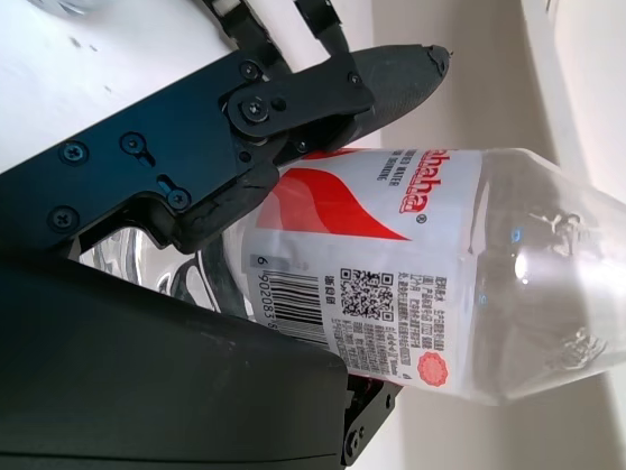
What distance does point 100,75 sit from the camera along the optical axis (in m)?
0.249

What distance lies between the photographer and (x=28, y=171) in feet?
0.220

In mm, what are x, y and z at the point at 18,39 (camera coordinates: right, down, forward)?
(-139, -92, 210)

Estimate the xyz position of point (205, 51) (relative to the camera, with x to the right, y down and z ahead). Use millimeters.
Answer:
(-83, -142, 344)

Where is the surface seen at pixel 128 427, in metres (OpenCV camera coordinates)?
(-0.024, 0.025, 0.056)

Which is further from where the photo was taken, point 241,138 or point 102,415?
point 241,138

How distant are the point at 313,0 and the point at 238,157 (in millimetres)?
311

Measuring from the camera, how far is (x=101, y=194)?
71mm

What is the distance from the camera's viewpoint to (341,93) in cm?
9.0

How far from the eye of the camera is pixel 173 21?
1.029 ft

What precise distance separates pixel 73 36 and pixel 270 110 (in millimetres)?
212

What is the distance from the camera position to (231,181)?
81 millimetres

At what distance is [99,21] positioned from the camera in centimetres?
25.5

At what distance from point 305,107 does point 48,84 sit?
0.631 ft

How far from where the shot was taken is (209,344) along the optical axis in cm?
6.5

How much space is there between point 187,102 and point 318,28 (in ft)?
1.044

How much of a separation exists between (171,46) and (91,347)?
0.300 m

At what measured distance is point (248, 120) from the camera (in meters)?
0.081

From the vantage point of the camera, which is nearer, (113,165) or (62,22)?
(113,165)

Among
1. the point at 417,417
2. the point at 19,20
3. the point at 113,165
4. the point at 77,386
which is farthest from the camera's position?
the point at 417,417

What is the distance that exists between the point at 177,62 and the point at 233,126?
0.865 ft

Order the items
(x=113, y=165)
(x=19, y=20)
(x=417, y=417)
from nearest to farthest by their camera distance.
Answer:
(x=113, y=165) → (x=19, y=20) → (x=417, y=417)

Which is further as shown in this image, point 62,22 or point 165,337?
point 62,22
